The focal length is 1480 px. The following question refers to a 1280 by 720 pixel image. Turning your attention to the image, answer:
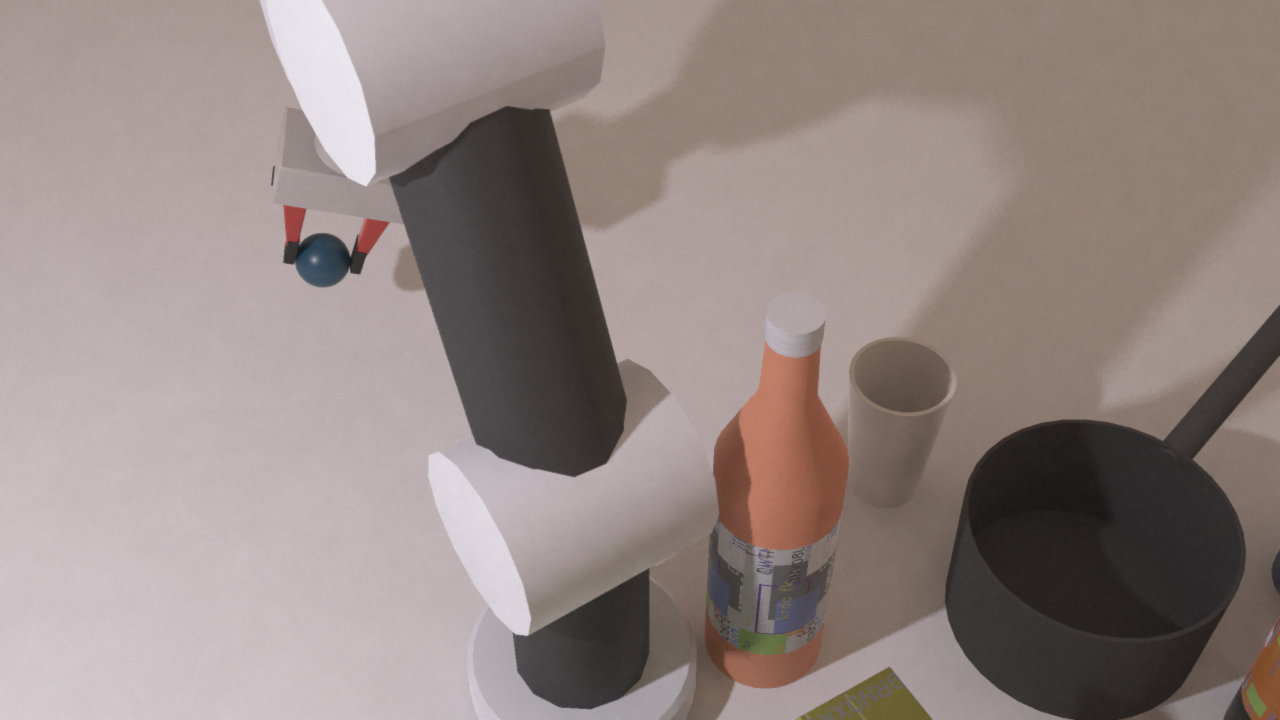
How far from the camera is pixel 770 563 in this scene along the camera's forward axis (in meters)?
0.840

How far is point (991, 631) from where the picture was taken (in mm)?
910

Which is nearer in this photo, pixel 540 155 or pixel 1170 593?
pixel 540 155

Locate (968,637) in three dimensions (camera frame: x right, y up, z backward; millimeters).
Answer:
(209, -177, -942)

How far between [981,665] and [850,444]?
0.563ft

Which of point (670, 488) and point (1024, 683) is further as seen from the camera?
point (1024, 683)

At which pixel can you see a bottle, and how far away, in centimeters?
[776,510], 80.4 centimeters

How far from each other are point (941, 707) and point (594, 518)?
31.0cm

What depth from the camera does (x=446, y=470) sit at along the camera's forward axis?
773 millimetres

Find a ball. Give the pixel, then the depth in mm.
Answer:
[322, 260], 1053 mm

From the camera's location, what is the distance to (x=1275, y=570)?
38.78 inches

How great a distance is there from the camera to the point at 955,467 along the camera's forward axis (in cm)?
106.2

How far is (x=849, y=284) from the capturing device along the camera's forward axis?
119.1cm

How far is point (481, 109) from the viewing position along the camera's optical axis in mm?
663

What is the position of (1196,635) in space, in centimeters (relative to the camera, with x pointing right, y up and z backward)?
(32.6, -16.2, -86.7)

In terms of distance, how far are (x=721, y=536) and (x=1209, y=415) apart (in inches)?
13.70

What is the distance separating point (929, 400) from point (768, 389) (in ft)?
0.889

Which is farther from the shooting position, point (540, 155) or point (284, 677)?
point (284, 677)

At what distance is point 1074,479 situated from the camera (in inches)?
39.58
